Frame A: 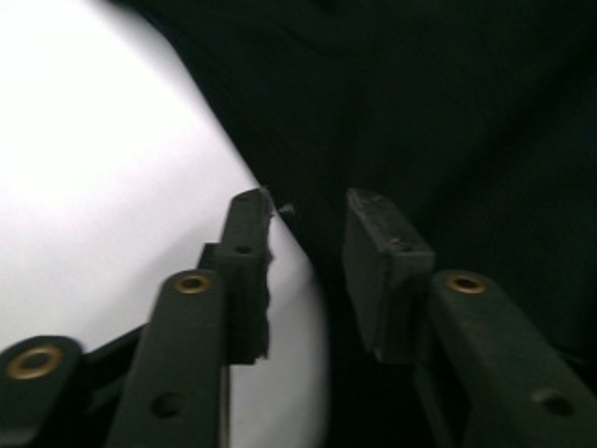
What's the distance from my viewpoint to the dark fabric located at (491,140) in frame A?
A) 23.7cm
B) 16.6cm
B
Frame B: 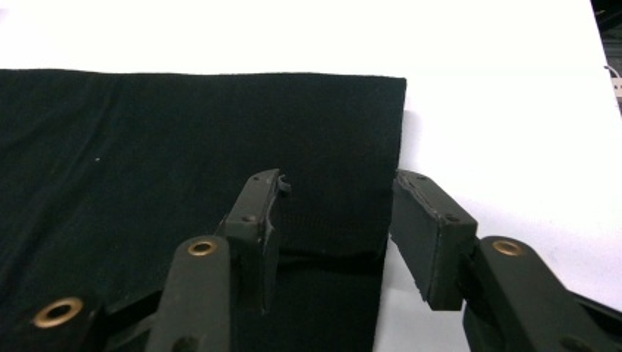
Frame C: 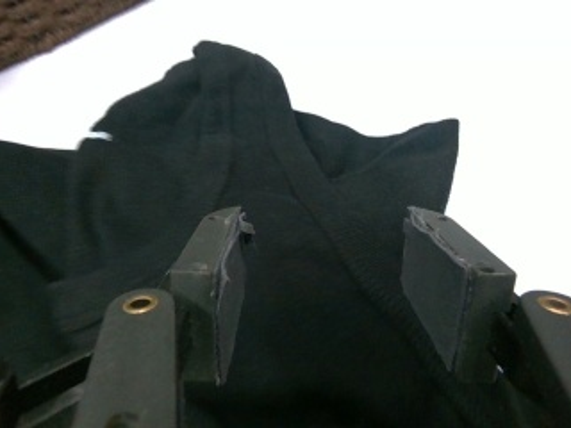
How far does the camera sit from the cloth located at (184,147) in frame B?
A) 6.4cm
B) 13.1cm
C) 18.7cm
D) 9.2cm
C
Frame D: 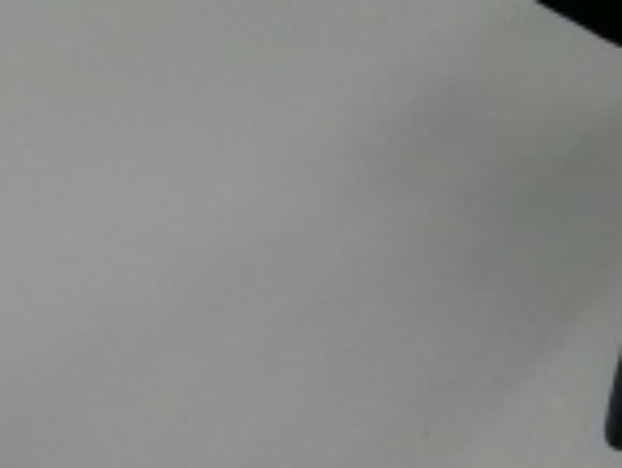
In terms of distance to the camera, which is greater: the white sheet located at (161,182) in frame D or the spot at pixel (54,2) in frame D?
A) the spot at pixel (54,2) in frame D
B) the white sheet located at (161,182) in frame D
A
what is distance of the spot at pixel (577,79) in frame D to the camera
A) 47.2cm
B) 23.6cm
A
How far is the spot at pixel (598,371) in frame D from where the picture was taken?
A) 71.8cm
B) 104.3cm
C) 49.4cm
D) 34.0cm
D
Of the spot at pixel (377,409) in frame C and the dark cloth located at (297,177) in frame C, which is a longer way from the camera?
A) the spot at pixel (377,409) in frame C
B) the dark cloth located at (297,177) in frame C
B
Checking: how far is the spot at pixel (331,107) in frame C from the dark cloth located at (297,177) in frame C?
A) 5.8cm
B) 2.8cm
A
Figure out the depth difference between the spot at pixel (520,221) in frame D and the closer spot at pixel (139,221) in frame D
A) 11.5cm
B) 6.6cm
B
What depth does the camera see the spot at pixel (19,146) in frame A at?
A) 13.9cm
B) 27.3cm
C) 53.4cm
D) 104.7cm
A
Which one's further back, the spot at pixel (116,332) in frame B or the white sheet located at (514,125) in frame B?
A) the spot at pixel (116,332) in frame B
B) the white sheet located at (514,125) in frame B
B
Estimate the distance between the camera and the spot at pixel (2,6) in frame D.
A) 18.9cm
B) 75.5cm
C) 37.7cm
C
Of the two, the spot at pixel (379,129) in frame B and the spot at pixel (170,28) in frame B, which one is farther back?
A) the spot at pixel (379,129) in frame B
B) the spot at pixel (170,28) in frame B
B
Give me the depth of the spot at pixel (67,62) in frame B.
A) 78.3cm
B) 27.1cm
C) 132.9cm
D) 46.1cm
B
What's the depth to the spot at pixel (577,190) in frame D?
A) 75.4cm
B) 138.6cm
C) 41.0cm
C
